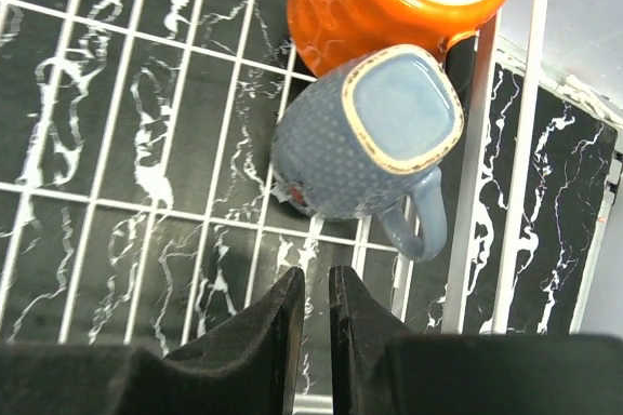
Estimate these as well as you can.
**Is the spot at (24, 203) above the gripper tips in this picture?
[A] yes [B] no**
A

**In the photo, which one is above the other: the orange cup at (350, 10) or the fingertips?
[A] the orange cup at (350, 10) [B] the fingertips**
A

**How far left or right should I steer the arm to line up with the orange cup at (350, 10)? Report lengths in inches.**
0.5 inches right

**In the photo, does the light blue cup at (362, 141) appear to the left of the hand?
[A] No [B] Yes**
A

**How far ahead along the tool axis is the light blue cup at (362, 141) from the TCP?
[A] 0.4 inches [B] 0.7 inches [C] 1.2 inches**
C

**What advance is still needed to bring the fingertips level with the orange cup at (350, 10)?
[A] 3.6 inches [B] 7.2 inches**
A

